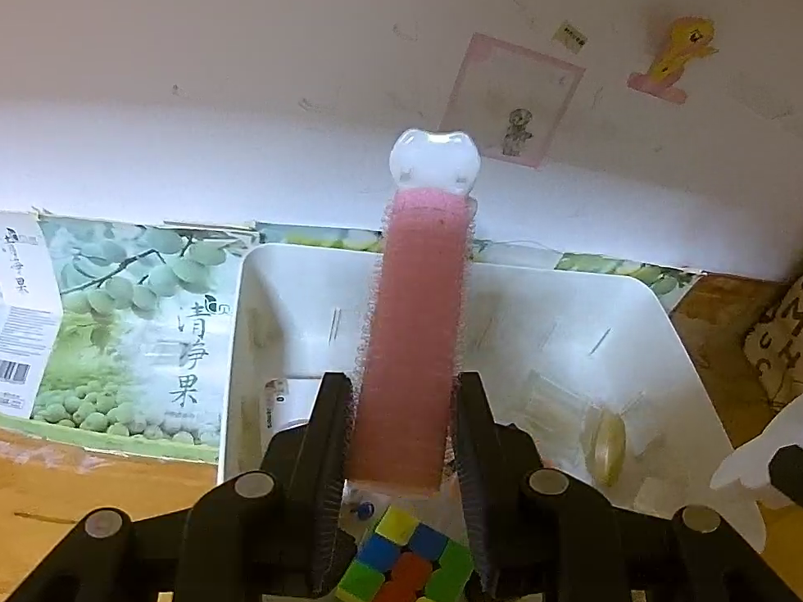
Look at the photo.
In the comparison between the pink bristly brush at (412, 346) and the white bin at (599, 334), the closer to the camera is the pink bristly brush.
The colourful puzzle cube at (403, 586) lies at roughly eight inches from the camera.
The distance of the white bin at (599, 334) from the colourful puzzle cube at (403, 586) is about eleven inches.
